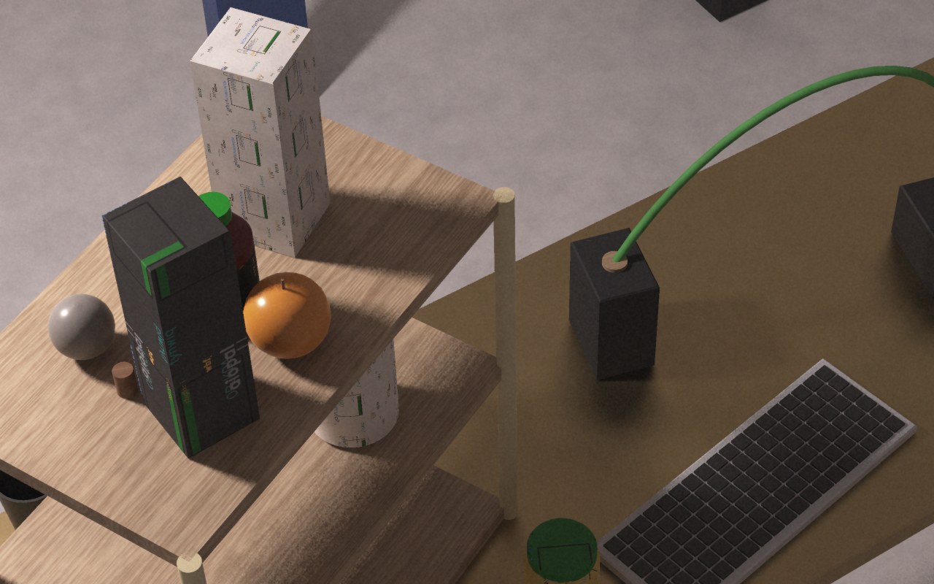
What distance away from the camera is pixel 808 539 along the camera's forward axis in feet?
6.962

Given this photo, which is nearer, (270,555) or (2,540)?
(270,555)

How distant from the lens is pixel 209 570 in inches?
71.76

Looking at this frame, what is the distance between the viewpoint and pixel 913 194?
233.2 centimetres

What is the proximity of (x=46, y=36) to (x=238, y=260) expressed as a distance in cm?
229.2

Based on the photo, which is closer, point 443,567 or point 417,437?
point 417,437

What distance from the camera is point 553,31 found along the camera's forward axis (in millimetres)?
3797

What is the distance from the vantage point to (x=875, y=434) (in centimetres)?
218.8

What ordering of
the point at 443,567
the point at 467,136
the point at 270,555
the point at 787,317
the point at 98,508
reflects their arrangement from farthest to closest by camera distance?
the point at 467,136, the point at 787,317, the point at 443,567, the point at 270,555, the point at 98,508

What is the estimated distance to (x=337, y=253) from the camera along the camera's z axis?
5.784ft

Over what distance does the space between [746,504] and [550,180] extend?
1.475m

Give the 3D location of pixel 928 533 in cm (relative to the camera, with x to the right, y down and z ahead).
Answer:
(67.4, 35.2, 304.5)

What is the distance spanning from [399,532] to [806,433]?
442 millimetres

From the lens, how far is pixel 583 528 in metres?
2.015

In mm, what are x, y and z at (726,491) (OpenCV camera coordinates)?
(266, 205, 2143)

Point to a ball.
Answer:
[81, 326]

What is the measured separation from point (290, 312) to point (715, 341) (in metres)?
0.778

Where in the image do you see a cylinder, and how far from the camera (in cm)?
(125, 379), 164.6 cm

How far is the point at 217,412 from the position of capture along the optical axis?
1.606 meters
